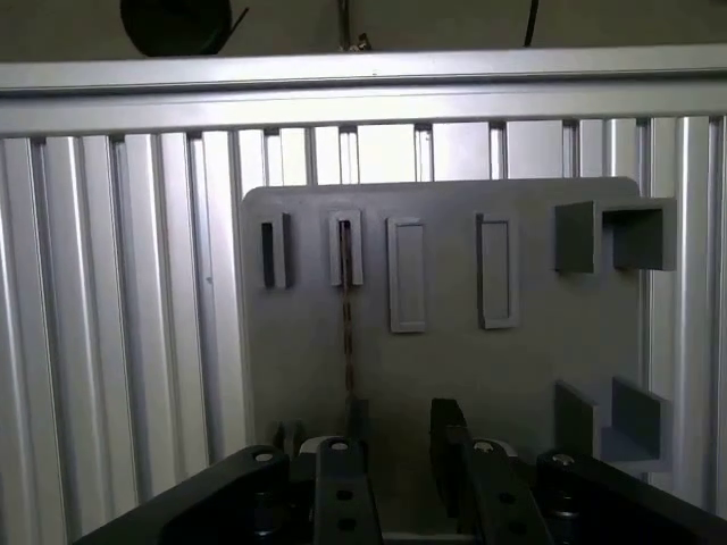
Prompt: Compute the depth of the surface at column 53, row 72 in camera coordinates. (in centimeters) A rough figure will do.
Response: 22 centimeters

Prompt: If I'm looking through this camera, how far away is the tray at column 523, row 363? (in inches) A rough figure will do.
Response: 9 inches

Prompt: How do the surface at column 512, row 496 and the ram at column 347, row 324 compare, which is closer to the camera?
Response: the surface at column 512, row 496

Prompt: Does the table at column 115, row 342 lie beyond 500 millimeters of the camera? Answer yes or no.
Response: no

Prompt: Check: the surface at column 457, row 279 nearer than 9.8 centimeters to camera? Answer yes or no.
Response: no

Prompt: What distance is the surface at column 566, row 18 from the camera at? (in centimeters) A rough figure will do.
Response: 103 centimeters

